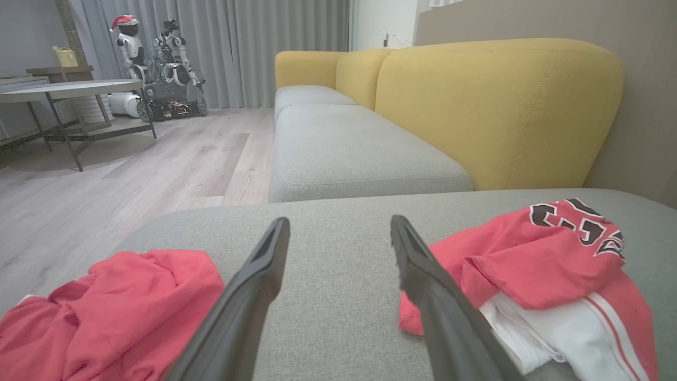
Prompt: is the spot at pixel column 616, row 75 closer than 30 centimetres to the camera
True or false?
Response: False

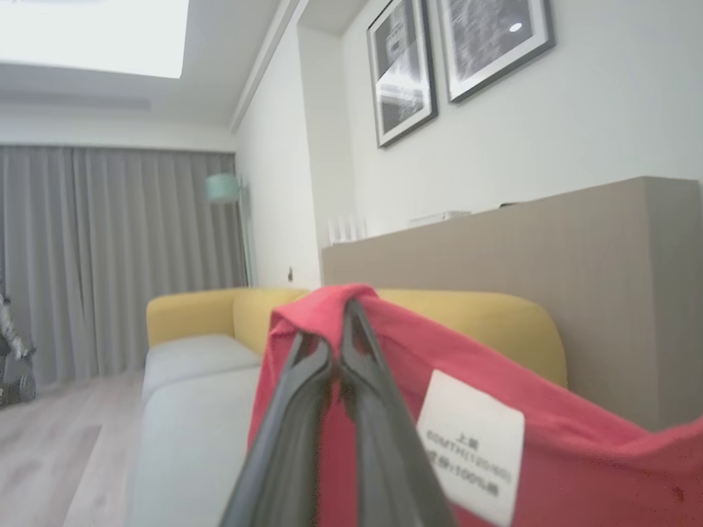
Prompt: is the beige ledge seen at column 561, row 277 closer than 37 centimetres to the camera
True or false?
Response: False

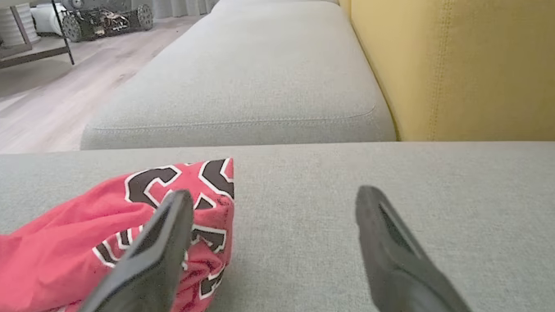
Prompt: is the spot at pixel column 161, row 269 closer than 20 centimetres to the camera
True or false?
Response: True

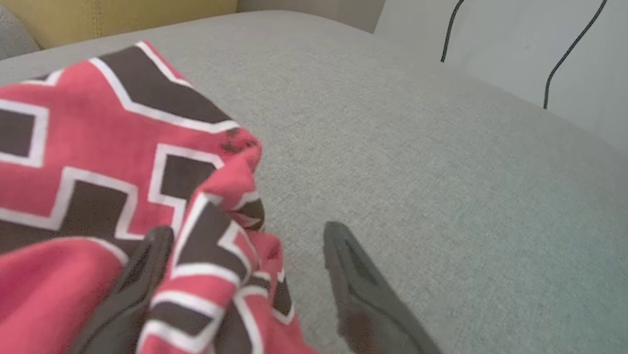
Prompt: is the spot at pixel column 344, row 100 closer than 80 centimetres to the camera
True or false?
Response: True

